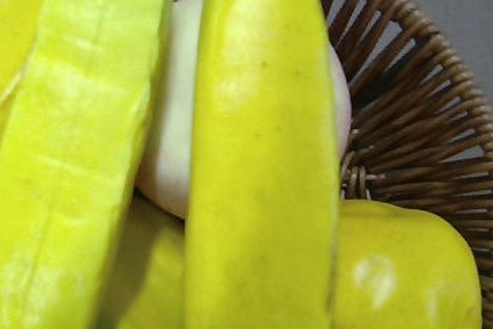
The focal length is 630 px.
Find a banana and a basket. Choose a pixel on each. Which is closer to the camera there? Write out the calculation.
Banana: at (265, 163), depth ≈ 14.7 cm
Basket: at (424, 146), depth ≈ 22.8 cm
Depths: 14.7 < 22.8
Closer: banana
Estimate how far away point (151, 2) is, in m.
0.160
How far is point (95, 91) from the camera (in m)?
0.156
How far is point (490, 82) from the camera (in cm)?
24.7
